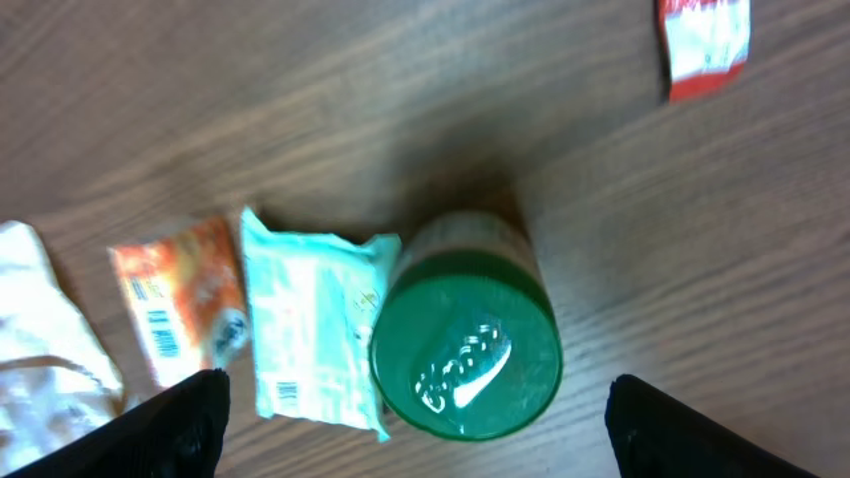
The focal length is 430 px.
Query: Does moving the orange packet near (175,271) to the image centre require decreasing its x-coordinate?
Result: no
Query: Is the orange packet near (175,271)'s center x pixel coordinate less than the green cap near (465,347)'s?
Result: yes
